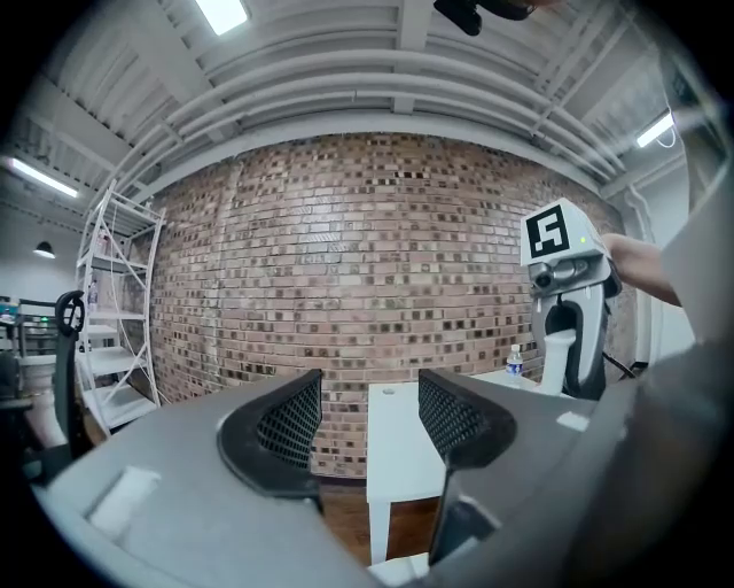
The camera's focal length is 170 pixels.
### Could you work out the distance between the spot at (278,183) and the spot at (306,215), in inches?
about 13.6 inches

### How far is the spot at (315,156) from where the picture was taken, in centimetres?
about 93.8 centimetres

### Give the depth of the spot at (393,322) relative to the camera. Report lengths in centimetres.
about 84.0 centimetres

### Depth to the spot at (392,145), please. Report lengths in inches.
about 37.3 inches

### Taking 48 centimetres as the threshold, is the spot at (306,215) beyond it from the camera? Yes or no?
yes

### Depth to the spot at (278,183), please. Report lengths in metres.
about 0.921 metres

